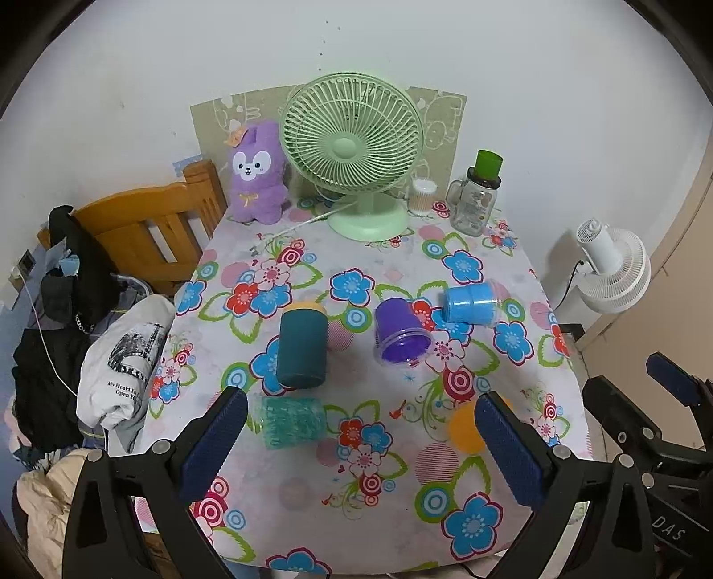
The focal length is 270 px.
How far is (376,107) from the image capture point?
0.927 ft

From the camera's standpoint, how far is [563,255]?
0.768 metres

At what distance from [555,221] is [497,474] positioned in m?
0.752

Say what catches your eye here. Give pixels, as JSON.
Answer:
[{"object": "clear teal cup", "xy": [290, 421]}]

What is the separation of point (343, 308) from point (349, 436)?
19.9 centimetres

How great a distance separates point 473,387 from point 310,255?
365 mm

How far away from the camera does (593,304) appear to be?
1.941 feet

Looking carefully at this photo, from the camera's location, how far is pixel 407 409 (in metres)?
0.342

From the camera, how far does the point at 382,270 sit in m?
0.486

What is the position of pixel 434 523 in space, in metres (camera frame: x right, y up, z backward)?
(0.092, -0.261, -0.252)

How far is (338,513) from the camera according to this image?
0.262 m

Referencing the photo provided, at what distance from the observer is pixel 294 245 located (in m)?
0.525

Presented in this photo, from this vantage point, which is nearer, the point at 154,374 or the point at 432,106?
the point at 432,106

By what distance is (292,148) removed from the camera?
0.369 meters

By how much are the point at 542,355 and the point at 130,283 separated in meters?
1.203

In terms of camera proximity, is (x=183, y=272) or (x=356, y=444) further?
(x=183, y=272)

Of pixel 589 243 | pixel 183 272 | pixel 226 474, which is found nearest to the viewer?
pixel 226 474

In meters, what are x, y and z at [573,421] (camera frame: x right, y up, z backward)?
(0.347, -0.179, -0.314)
